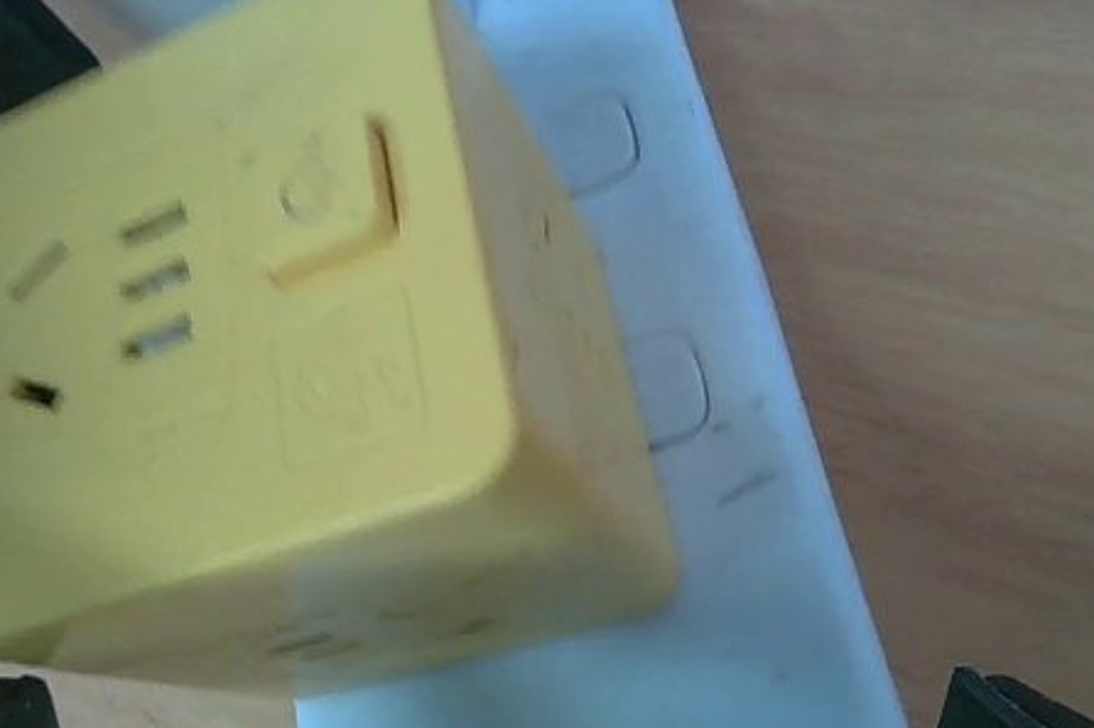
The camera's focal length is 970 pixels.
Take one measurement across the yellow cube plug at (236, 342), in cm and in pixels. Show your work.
Physical size: about 7.6 cm
Edges: (160, 46), (326, 687)
Apparent size = sqrt((326 - 160)^2 + (687 - 46)^2) = 662 px
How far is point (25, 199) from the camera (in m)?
0.10
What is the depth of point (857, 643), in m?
0.11
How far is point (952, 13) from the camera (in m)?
0.16
